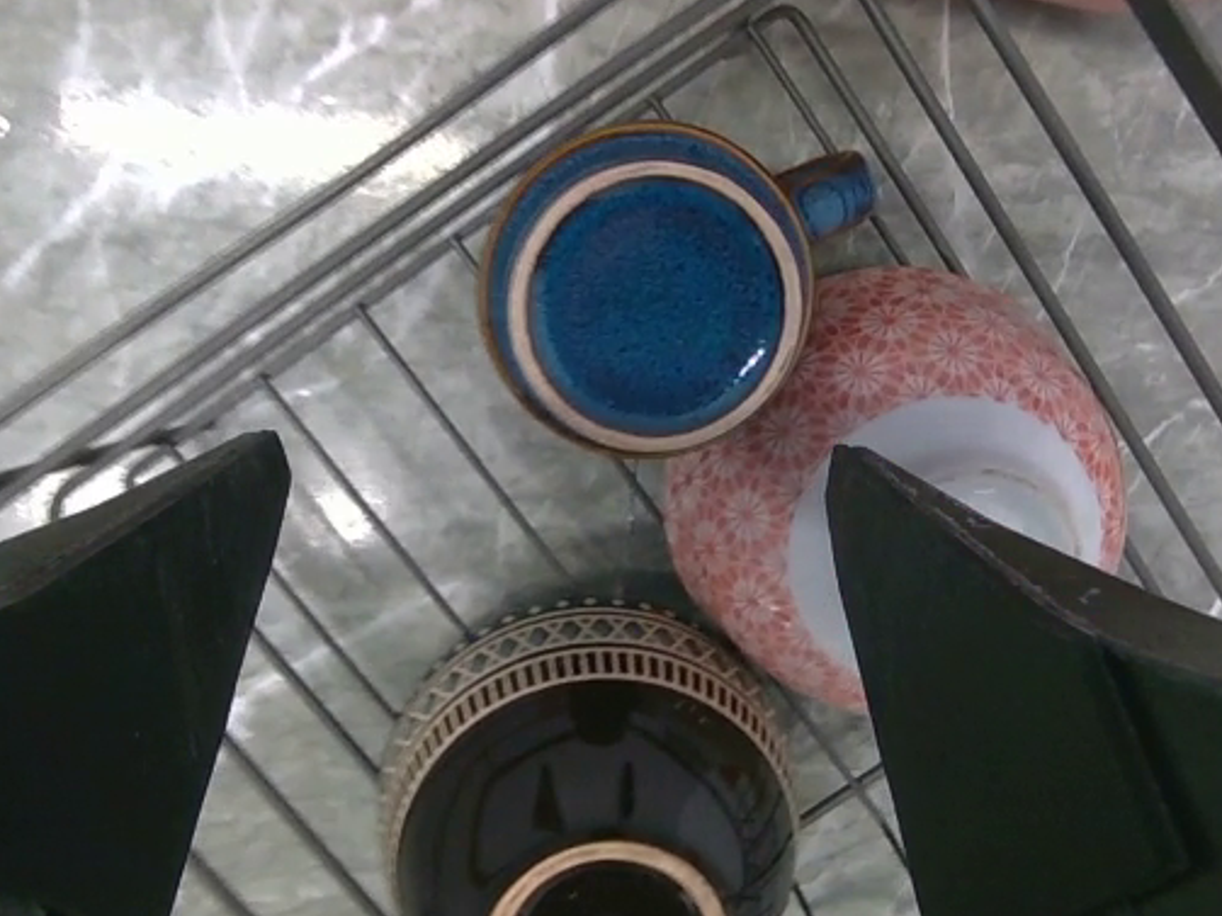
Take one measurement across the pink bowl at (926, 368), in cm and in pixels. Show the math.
True span ≈ 10.4 cm
Opposite edges: (687, 582), (1073, 367)
Span in pixels = √((1073 − 687)² + (582 − 367)²) = 442 px
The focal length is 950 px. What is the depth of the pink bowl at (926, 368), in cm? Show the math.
Depth = focal length × true span ÷ span in pixels = 950 × 10.4 ÷ 442 = 22.4 cm
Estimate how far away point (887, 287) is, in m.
0.23
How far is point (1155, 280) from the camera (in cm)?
27.3
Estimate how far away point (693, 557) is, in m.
0.23
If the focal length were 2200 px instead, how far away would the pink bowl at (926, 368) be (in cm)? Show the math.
Depth = focal length × true span ÷ span in pixels = 2200 × 10.4 ÷ 442 = 51.8 cm
